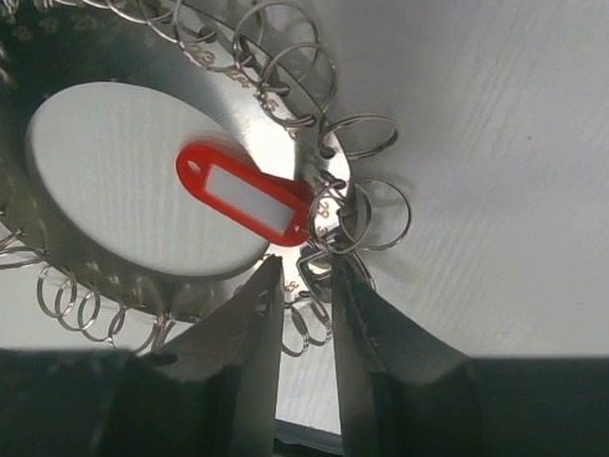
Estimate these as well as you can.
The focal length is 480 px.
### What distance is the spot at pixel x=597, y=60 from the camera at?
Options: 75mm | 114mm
114mm

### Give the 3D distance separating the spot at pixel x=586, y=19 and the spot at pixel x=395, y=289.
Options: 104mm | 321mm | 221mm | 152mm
104mm

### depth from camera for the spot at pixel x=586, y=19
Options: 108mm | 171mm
108mm

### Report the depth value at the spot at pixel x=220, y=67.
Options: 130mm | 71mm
130mm

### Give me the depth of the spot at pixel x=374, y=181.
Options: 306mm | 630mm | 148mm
148mm

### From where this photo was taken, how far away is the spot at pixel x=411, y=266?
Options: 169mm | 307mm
169mm

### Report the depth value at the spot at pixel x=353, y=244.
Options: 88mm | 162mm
162mm

